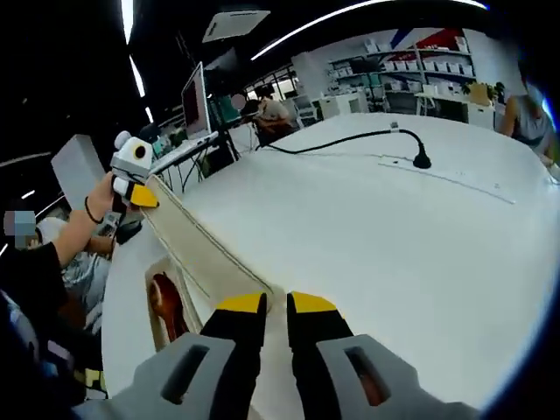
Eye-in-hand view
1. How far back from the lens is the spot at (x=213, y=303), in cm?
About 16.3 centimetres
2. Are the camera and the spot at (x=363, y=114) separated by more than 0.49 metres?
Yep
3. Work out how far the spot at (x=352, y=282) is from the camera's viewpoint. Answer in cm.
About 14.7 centimetres
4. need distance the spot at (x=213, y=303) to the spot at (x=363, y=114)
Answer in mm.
About 974 millimetres
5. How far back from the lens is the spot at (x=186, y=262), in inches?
About 7.6 inches
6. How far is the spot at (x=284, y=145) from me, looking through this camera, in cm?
About 59.2 centimetres
